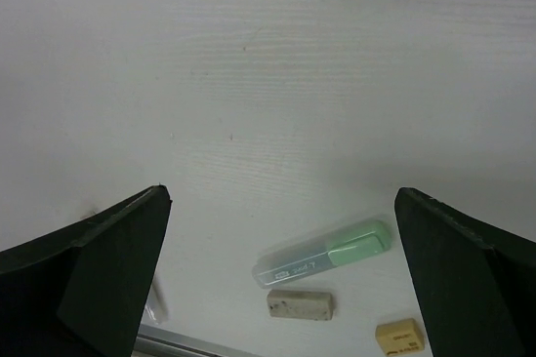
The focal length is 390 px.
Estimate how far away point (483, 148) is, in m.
0.244
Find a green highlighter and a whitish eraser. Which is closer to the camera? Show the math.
Green highlighter: pixel (353, 243), depth: about 28.2 cm
Whitish eraser: pixel (295, 304), depth: about 31.8 cm
Depths: 28.2 < 31.8
Closer: green highlighter
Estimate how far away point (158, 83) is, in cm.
30.0
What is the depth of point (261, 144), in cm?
29.0
